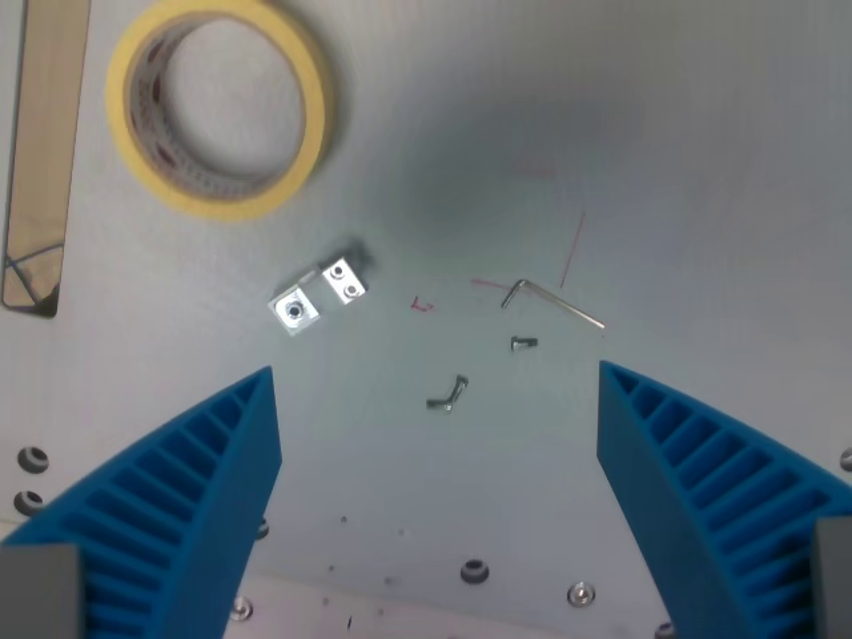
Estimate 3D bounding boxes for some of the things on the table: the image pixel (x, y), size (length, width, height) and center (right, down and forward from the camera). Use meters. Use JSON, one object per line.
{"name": "silver metal bracket", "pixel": [298, 306], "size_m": [0.050, 0.023, 0.029], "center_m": [-0.057, -0.014, 0.433]}

